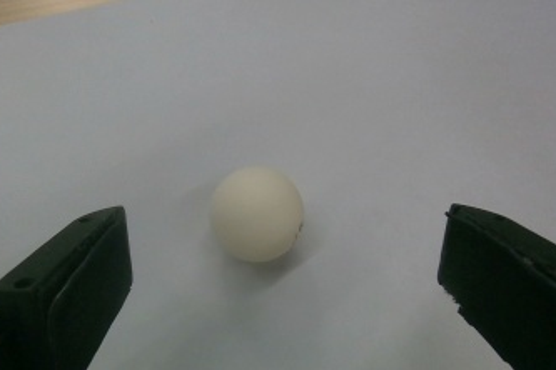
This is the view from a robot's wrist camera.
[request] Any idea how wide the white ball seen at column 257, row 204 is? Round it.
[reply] 0.04 m.
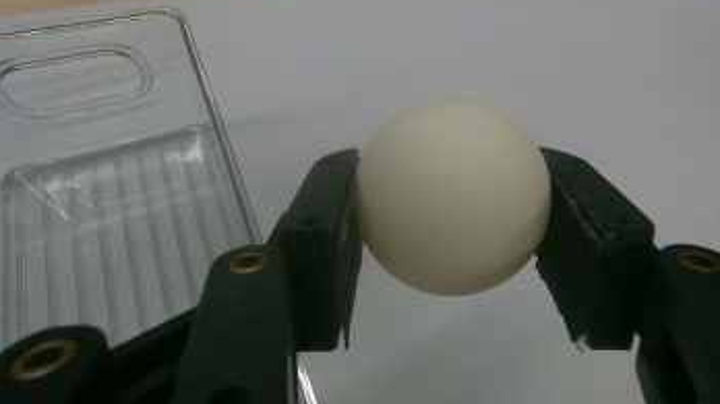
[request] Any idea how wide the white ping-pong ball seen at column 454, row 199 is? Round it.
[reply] 0.03 m.
